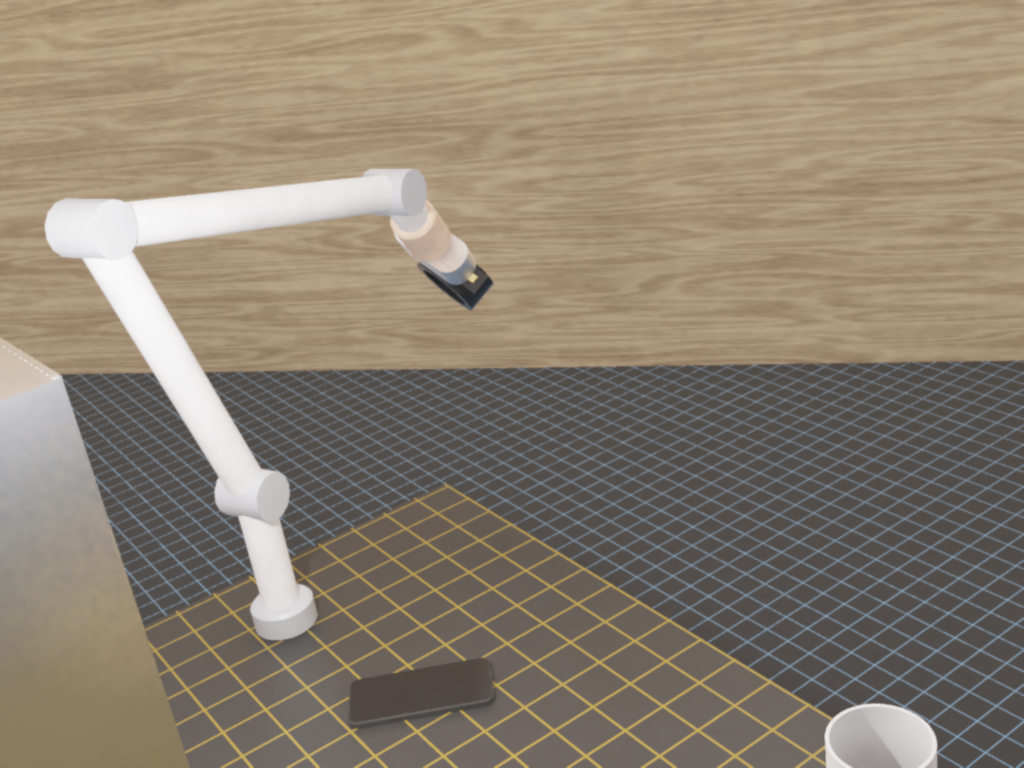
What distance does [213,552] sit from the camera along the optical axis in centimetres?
296.8

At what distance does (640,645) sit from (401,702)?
26.2 cm

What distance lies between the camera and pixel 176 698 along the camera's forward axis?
1351mm

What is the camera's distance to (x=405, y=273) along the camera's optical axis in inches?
144.33

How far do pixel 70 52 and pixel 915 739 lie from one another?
3350mm

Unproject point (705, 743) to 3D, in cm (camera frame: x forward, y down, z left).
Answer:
(116.8, 34.3, -18.5)

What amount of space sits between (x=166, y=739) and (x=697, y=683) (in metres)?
0.522

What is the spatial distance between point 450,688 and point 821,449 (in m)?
1.905

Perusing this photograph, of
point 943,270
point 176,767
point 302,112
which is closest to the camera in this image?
point 176,767

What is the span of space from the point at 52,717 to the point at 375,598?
48.9 centimetres

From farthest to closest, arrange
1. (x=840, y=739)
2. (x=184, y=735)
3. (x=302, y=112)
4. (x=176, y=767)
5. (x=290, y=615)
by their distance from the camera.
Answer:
(x=302, y=112)
(x=290, y=615)
(x=184, y=735)
(x=176, y=767)
(x=840, y=739)

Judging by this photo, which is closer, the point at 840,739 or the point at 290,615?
the point at 840,739

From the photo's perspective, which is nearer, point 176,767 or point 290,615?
point 176,767

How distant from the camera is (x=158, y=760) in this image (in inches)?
44.05

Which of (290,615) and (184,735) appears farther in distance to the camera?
(290,615)

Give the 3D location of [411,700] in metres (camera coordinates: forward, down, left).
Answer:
(1.276, 0.330, 0.105)

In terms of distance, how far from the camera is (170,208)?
1196 millimetres

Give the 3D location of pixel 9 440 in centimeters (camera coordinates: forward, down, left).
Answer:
(96.0, 4.4, 39.4)

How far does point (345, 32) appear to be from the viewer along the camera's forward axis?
3.382m

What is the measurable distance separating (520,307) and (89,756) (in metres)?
2.628

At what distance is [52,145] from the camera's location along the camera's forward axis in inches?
149.91

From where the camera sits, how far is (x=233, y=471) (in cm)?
132.5

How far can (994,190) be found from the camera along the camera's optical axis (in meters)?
3.096
